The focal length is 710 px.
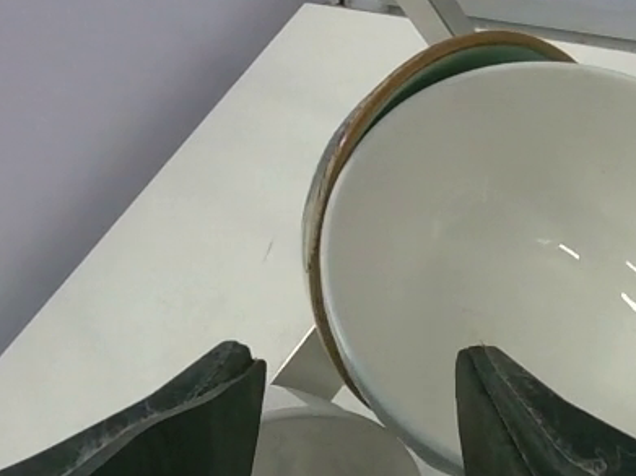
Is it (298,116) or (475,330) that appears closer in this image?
(475,330)

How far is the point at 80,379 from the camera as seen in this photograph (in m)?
0.482

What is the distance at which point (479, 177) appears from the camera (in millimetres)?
186

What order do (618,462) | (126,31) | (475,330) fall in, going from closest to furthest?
(618,462) < (475,330) < (126,31)

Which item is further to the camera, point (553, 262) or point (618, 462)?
point (553, 262)

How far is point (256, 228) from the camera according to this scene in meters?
0.460

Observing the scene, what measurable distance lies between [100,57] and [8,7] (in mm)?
72

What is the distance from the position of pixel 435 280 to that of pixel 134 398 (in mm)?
299

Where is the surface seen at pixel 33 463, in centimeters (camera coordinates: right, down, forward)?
(-3.4, 2.7, 8.6)

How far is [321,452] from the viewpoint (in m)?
0.192

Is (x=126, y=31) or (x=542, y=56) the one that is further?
(x=126, y=31)

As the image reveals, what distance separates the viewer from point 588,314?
0.182 metres

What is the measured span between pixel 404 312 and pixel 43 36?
471mm

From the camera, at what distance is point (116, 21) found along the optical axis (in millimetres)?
575

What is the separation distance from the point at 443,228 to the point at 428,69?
42 mm

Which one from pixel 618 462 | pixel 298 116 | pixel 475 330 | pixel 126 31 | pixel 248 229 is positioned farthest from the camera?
pixel 126 31

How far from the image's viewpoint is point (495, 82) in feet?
0.597

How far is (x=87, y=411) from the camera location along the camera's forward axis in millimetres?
454

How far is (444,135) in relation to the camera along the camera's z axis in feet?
0.598

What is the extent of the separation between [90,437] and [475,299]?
114 millimetres

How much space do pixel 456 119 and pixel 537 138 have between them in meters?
0.023

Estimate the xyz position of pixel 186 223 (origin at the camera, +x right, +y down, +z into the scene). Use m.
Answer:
(-0.093, -0.010, 0.515)

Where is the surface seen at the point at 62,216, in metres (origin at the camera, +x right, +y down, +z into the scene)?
(-0.211, -0.017, 0.605)
